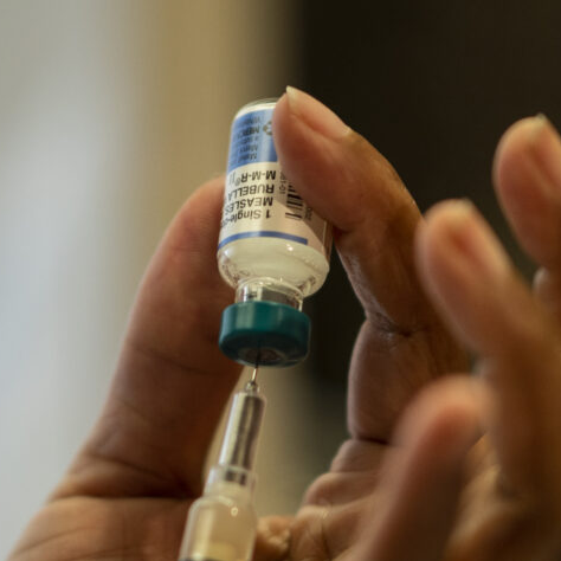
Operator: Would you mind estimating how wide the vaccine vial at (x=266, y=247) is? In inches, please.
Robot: roughly 0.7 in
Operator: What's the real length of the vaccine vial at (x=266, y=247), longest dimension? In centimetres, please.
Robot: roughly 4.0 cm
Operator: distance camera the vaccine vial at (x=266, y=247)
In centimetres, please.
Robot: roughly 17.8 cm
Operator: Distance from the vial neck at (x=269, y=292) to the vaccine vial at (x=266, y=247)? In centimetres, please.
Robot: roughly 0.7 cm
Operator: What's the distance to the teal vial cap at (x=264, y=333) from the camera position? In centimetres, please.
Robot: roughly 17.1 cm
